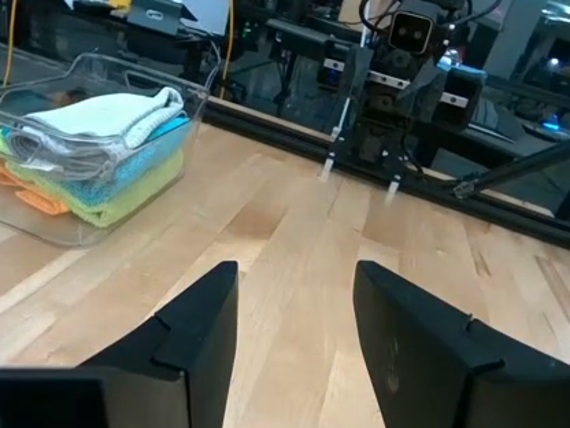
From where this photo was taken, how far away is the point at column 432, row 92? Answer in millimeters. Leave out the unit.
506
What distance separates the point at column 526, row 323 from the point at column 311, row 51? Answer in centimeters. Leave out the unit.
87.6
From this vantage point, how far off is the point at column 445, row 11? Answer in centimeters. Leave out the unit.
51.6
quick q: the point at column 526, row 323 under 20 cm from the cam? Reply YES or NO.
NO
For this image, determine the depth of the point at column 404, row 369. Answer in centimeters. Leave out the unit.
7.9
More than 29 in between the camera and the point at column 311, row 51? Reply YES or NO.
YES
